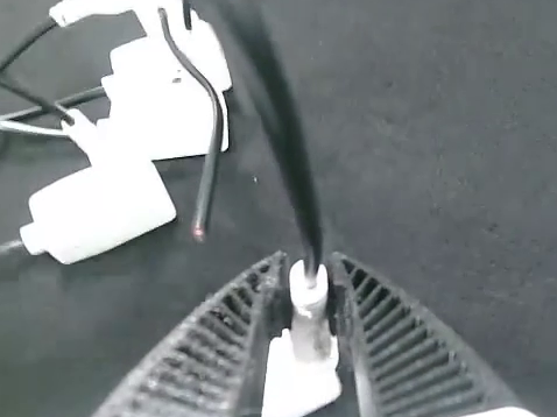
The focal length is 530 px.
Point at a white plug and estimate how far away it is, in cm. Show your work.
Position in the image: (112, 202)
Edge pixels: (80, 260), (127, 148)
Span in the image = √((127 - 80)² + (260 - 148)²) = 121 px
Real span ≈ 4.8 cm
Depth = focal length · real span / span in the image = 530 · 4.8 / 121 = 21.0 cm
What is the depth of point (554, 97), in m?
0.256
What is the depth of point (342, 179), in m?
0.233
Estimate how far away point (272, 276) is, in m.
0.121
